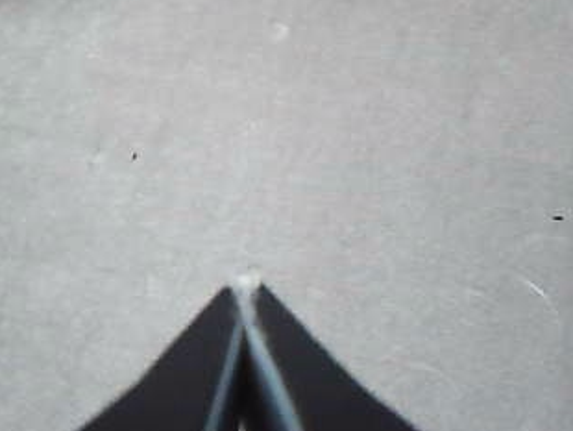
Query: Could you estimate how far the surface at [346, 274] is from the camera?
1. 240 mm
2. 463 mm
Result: 2.
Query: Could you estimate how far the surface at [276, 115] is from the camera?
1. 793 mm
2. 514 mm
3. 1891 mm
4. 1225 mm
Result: 2.
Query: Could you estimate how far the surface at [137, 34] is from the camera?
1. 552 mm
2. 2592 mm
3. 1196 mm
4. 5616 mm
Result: 1.
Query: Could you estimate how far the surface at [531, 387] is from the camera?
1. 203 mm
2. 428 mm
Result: 2.
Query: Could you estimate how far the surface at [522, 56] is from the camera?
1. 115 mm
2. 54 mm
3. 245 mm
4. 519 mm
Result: 4.
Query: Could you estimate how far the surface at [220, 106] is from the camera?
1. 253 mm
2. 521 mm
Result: 2.
